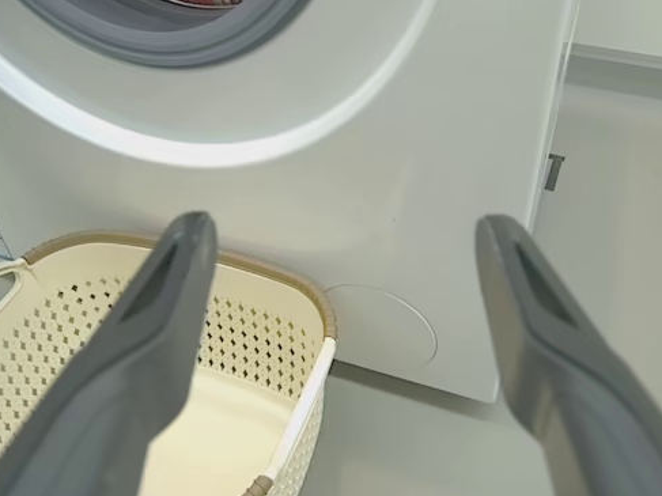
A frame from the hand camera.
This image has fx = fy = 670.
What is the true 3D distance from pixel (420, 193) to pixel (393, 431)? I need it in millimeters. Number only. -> 224
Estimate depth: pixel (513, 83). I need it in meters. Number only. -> 0.36
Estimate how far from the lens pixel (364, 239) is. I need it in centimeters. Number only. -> 48
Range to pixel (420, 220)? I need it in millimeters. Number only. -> 448
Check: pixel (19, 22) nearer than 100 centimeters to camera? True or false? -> True
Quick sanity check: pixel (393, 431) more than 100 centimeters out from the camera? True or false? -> False
